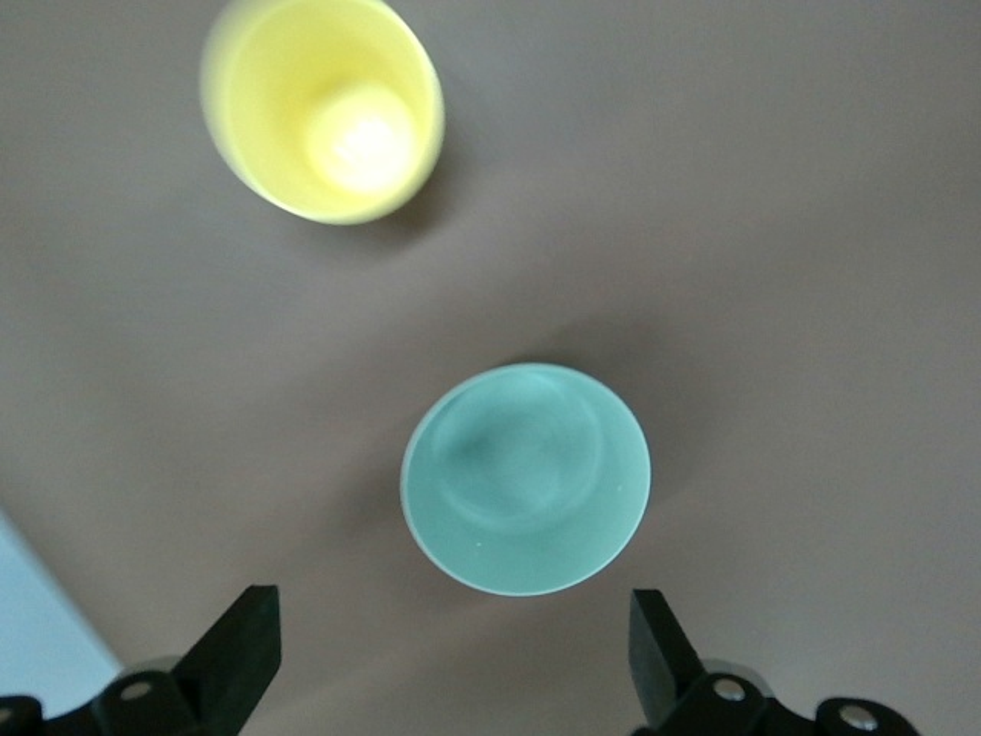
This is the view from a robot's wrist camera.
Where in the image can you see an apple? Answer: I can't tell, because I don't see any apple.
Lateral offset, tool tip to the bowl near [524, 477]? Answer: 2.6 centimeters to the right.
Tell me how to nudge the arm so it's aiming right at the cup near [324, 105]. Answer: 6.2 centimeters to the left, 16.7 centimeters up.
